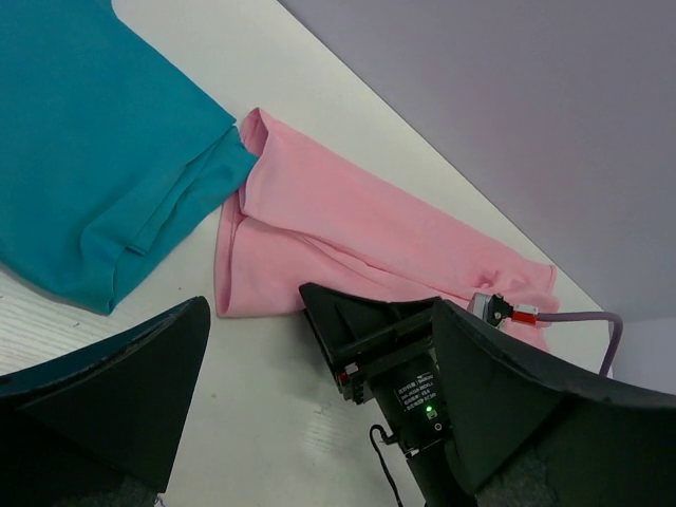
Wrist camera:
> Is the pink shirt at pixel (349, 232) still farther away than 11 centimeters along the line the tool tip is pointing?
Yes
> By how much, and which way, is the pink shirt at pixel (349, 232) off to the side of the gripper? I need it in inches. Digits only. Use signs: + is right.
0.6
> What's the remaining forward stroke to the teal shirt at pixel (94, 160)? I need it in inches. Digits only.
6.3
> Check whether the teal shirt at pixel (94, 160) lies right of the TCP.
No
